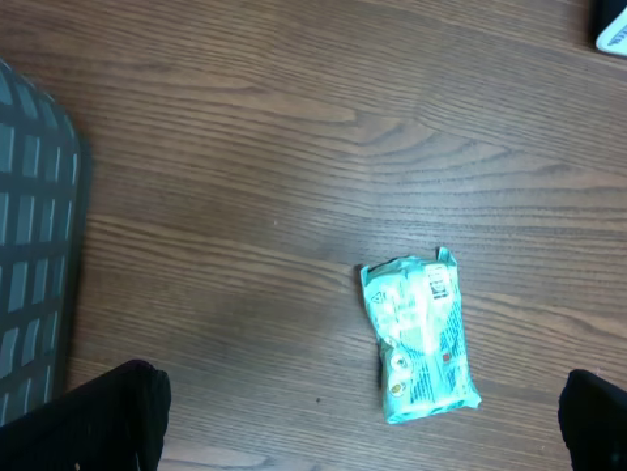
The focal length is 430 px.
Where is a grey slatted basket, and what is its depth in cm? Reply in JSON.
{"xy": [13, 151], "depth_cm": 21.3}
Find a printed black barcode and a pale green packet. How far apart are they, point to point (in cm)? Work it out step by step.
Printed black barcode: at (434, 274), depth ≈ 32.5 cm
Pale green packet: at (412, 285), depth ≈ 32.1 cm
Offset across the image ≈ 1.9 cm
Depth offset = 32.5 − 32.1 = 0.4 cm
Distance = √(offset across the image² + depth offset²) = √(1.9² + 0.4²) = 1.9 cm
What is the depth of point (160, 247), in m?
0.326
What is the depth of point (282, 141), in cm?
33.5
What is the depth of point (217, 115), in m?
0.330
